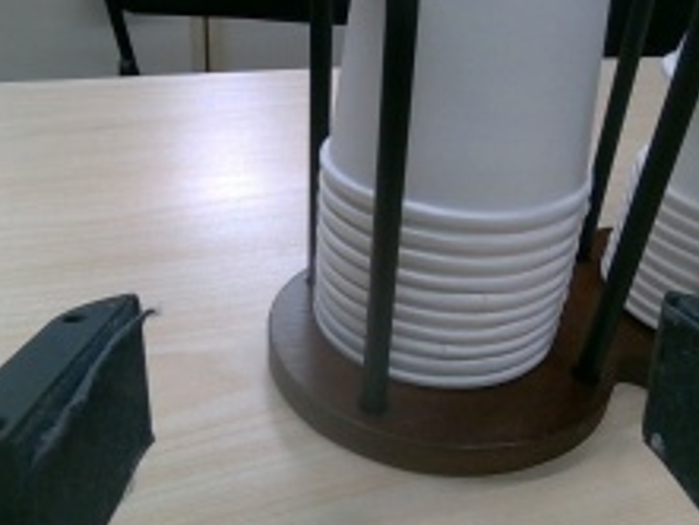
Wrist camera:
less depth (the spot at pixel x=630, y=147 vs the cup holder located at x=450, y=415) - the cup holder located at x=450, y=415
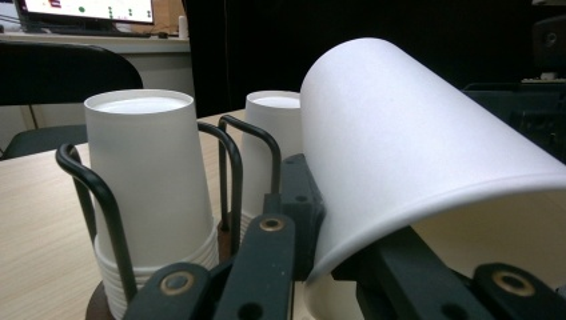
less depth (the spot at pixel x=212, y=280 vs the spot at pixel x=130, y=23) - the spot at pixel x=212, y=280
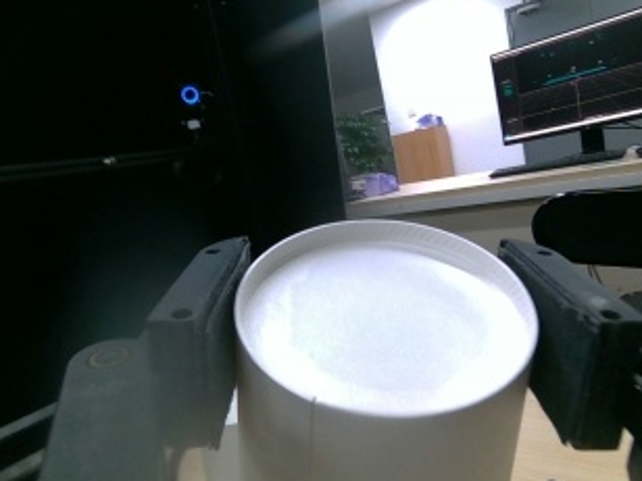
less depth (the desk located at x=499, y=190 vs the spot at pixel x=417, y=19) - the desk located at x=499, y=190
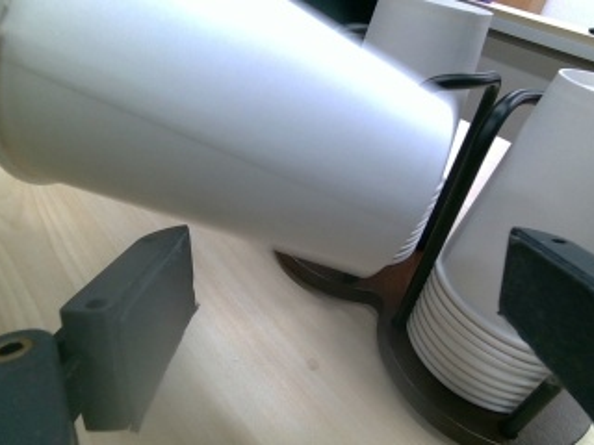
less depth (the spot at pixel x=106, y=388 vs the cup located at x=214, y=130) - the spot at pixel x=106, y=388
